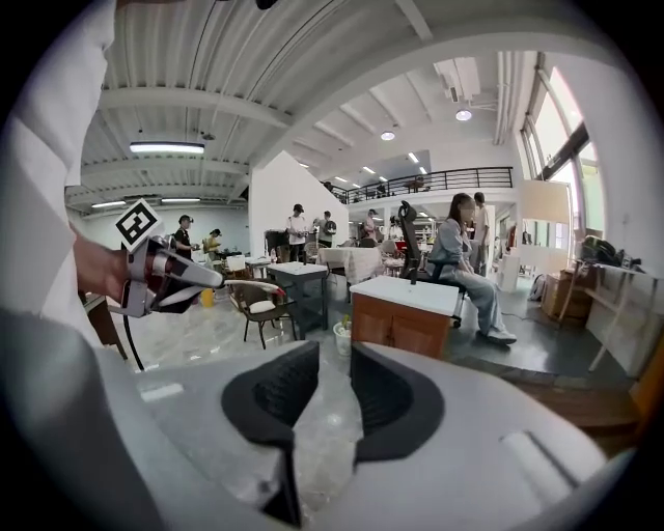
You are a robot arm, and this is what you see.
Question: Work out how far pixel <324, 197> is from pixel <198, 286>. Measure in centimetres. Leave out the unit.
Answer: 558

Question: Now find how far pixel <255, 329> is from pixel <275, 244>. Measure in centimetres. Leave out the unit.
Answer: 221

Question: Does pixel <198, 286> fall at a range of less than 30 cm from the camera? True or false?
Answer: True

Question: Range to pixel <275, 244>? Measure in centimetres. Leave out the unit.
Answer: 362

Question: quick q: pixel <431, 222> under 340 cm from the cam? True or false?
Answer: False

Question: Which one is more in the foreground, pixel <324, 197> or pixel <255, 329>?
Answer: pixel <255, 329>

